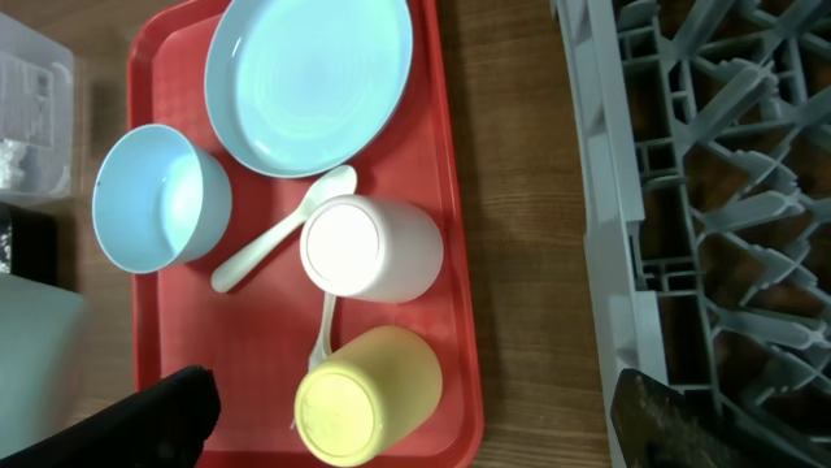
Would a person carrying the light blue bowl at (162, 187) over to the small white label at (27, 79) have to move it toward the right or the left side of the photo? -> Left
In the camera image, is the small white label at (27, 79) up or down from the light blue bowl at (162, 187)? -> Up
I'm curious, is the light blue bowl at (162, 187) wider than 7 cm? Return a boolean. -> True
